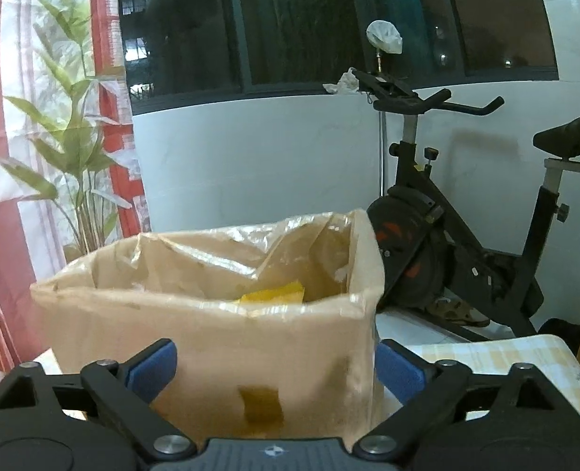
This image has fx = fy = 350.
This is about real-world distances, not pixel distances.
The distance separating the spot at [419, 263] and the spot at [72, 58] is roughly 1311 mm.
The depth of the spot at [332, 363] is 191 mm.
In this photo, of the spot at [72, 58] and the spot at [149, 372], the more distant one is the spot at [72, 58].
